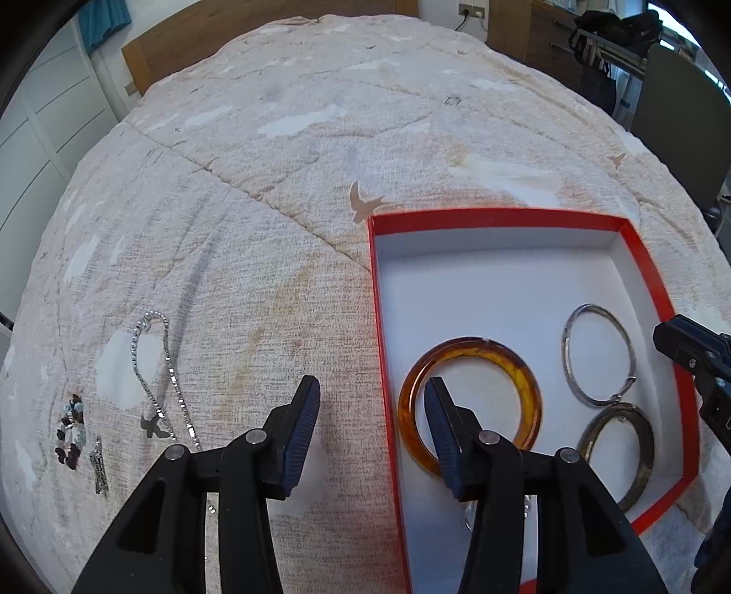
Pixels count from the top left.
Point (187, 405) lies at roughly 14cm from the camera.
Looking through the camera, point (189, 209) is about 22cm away.
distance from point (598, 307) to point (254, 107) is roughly 53cm
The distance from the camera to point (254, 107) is 35cm.
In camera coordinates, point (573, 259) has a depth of 17cm.
